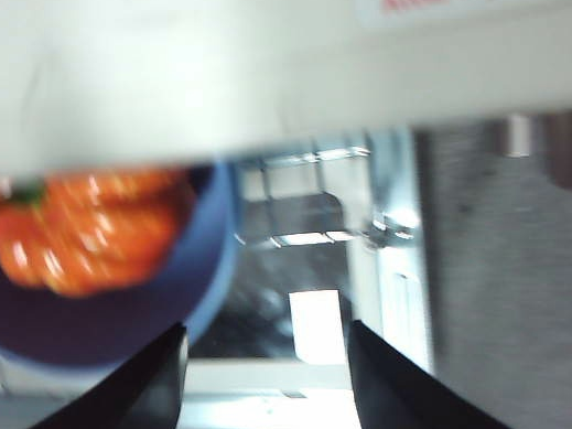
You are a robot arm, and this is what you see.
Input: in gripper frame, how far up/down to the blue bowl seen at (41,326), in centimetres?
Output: Down: 3.8 cm.
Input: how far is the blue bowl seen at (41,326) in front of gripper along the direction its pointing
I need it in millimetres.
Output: 64 mm.
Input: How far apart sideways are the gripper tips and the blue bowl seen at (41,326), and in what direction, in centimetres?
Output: Left: 8.9 cm.
